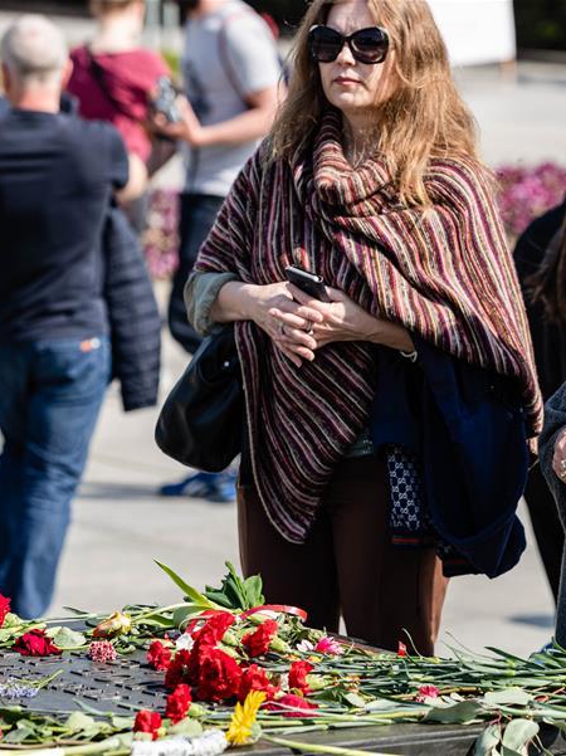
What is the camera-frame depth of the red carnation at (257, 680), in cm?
540.6
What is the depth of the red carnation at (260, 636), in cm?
594.9
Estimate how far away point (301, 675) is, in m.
5.617
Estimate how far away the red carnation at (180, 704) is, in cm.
521.5
